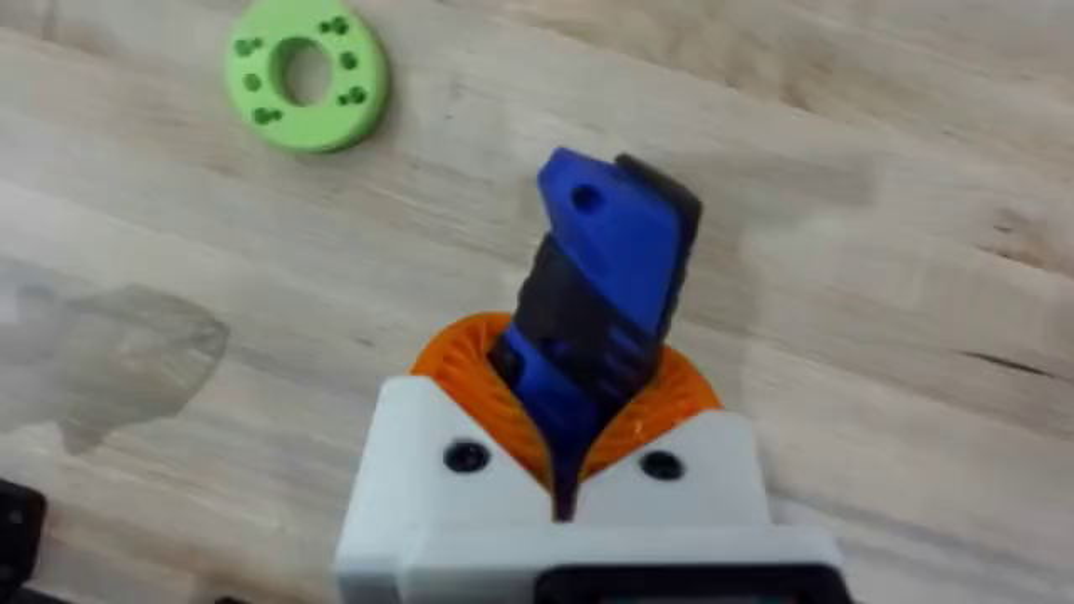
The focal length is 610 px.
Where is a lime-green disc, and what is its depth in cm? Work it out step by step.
Pixel: (323, 126)
Edge pixels: (227, 76), (386, 76)
Span in the image = 386 - 227 = 159 px
Physical span ≈ 9.1 cm
Distance from the camera = focal length · physical span / span in the image = 610 · 9.1 / 159 = 34.9 cm
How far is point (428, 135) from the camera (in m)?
0.369
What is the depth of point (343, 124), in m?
0.351
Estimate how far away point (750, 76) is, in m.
0.357
